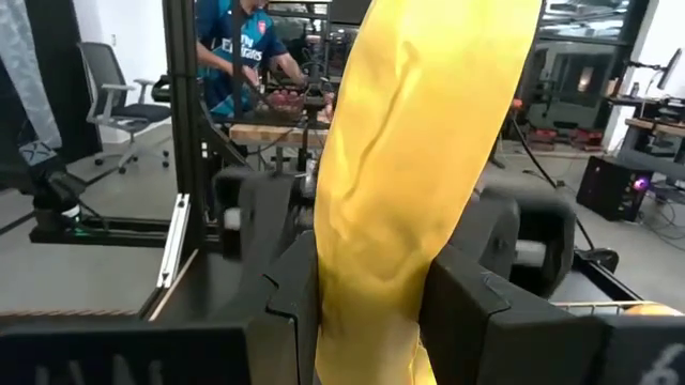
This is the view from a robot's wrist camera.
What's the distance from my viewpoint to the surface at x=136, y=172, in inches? Approx. 120.1in
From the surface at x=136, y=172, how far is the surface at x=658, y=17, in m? Approx. 5.793m
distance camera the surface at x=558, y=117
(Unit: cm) Approx. 466.0cm
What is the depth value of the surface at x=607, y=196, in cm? Approx. 303.1cm
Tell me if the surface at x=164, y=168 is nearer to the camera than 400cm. Yes
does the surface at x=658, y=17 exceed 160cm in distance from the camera Yes
